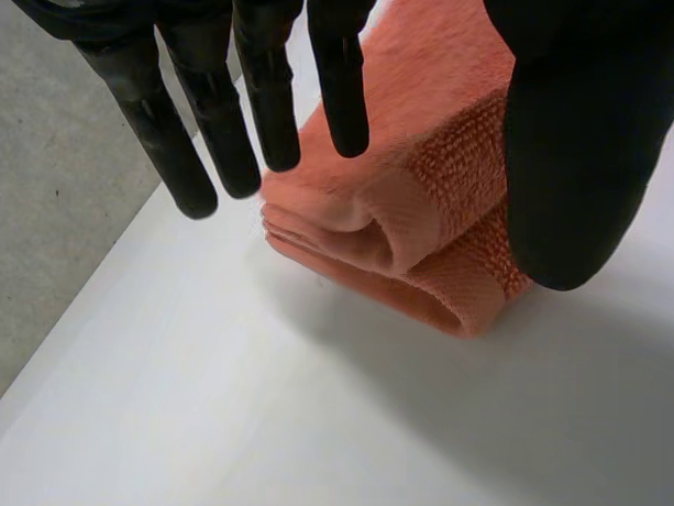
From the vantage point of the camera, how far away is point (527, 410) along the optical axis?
14.5 cm

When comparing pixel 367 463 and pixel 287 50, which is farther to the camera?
pixel 287 50

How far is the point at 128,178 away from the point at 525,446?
0.65 meters

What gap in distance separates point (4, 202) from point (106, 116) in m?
0.17

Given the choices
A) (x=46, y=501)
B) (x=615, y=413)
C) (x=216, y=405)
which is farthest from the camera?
(x=46, y=501)

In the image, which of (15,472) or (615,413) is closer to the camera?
(615,413)

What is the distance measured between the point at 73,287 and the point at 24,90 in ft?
0.89

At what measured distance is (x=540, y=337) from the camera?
0.517 ft

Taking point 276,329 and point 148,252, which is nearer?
point 276,329

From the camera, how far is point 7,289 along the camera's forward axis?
1.916ft

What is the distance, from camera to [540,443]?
13.8cm

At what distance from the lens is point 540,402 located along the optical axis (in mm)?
145

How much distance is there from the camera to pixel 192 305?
31.4 cm

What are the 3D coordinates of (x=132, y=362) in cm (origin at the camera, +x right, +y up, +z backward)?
(-16.0, -8.5, -33.4)

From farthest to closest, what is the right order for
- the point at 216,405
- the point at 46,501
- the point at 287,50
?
the point at 287,50 → the point at 46,501 → the point at 216,405

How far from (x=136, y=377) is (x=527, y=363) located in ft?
0.89

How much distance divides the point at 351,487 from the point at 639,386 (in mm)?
104

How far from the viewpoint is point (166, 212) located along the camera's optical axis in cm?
51.8

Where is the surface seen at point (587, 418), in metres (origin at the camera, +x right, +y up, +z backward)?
(0.080, -0.053, -0.136)

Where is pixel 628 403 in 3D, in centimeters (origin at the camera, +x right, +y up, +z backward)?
(9.2, -4.7, -13.4)

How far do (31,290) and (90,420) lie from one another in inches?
14.46

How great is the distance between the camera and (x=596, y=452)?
12.9 centimetres

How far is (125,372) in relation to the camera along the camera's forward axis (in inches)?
13.05
